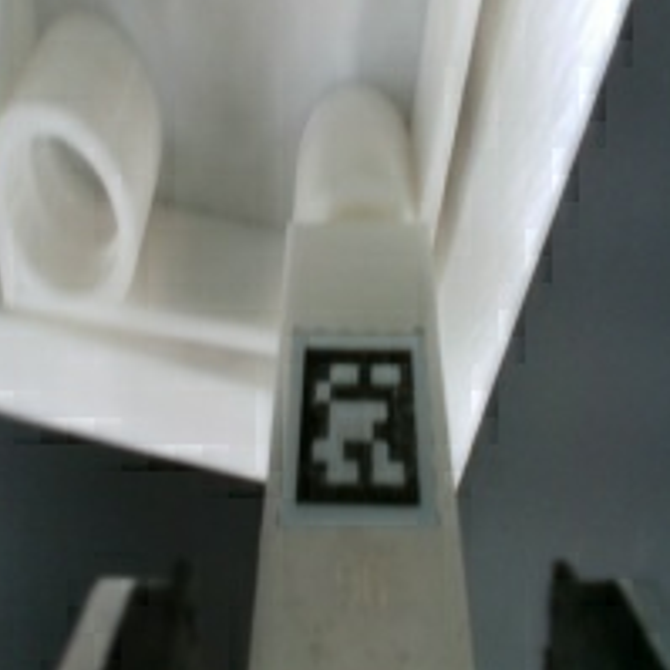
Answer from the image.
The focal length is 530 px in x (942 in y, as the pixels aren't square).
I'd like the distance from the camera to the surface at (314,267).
approximately 0.107 m
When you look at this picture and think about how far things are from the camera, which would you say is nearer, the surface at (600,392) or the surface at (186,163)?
the surface at (186,163)
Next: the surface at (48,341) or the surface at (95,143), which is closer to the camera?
the surface at (95,143)
